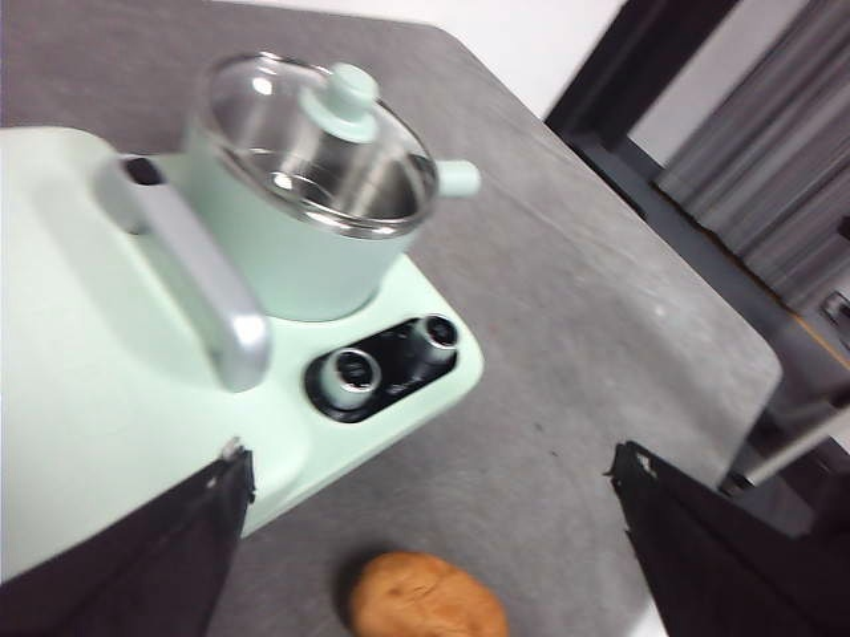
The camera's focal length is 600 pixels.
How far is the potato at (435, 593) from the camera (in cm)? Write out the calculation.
Real size ≈ 8.8 cm
Edge pixels: (351, 593), (493, 593)
Size in the image = 493 − 351 = 142 px
Distance from the camera = focal length × real size ÷ size in the image = 600 × 8.8 ÷ 142 = 37.2 cm
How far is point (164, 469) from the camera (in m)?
0.261
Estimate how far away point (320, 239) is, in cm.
33.7
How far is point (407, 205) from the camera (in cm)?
40.1
